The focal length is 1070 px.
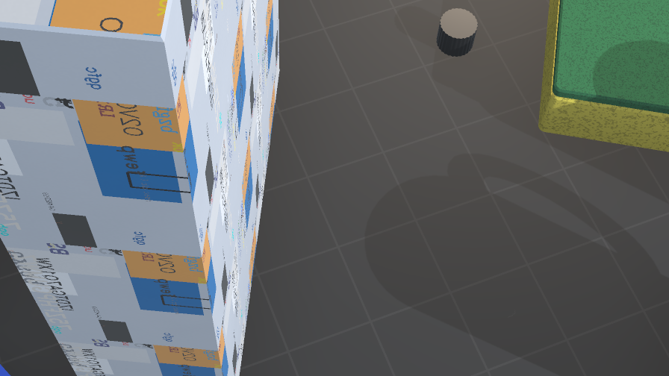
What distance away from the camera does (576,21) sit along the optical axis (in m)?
0.53

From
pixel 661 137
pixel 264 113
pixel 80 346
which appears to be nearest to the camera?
pixel 80 346

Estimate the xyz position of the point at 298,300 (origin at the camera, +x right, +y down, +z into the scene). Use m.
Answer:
(-0.017, 0.052, 0.499)

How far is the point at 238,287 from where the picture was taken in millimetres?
434

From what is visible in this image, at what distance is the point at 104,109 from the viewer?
0.785 feet

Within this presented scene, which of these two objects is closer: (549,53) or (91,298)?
(91,298)

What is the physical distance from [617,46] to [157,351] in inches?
10.94

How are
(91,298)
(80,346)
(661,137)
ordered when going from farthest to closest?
1. (661,137)
2. (80,346)
3. (91,298)

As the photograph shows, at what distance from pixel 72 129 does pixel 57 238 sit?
0.210 feet

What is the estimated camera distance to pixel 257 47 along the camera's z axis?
419 millimetres

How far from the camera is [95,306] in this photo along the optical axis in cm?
34.9

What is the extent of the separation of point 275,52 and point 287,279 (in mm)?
109

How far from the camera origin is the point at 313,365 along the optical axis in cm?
48.4

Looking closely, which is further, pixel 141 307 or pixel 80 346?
pixel 80 346

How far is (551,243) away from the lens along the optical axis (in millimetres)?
517

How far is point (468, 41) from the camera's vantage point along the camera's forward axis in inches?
21.95

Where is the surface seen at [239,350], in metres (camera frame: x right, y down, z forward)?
(-0.041, 0.071, 0.467)

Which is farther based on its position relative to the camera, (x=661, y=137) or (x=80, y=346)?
(x=661, y=137)

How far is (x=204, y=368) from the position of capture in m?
0.40

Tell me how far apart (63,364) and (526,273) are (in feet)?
0.71

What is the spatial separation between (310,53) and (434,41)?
6.6 centimetres

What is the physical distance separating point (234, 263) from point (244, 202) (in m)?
0.03

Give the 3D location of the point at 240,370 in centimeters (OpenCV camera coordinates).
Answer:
(-4.2, 8.2, 48.1)
